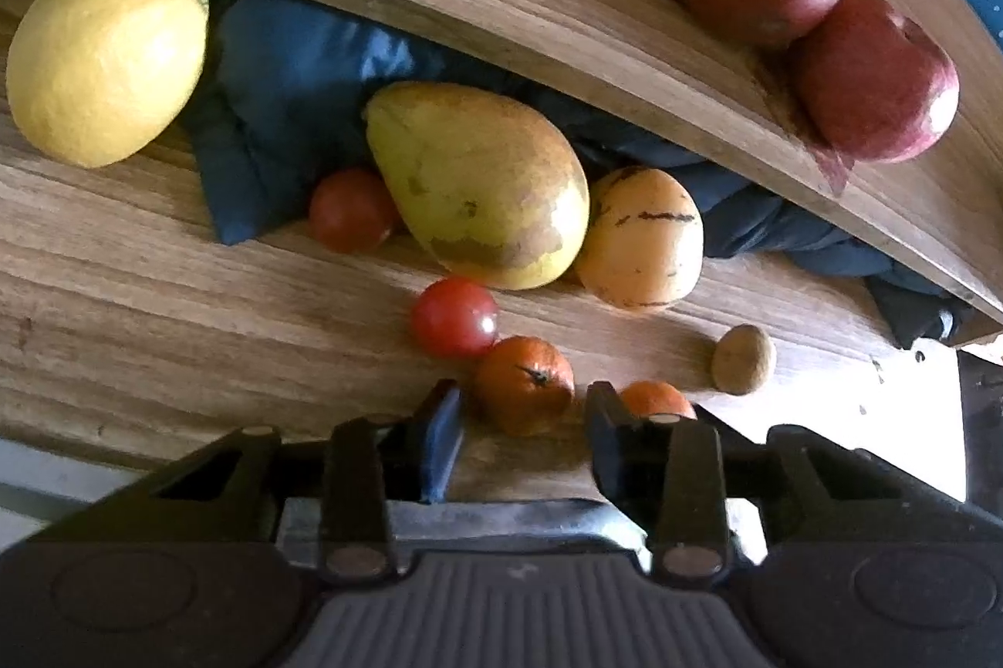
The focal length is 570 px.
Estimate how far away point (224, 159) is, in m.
0.149
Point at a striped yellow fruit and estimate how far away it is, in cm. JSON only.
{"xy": [639, 237], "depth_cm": 17.3}
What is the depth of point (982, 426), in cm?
130.7
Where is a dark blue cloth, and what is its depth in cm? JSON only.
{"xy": [288, 92], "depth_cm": 13.9}
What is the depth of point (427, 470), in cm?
10.1
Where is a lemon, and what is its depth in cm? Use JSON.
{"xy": [106, 60], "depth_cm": 10.4}
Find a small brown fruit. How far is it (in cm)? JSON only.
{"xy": [743, 359], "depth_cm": 21.0}
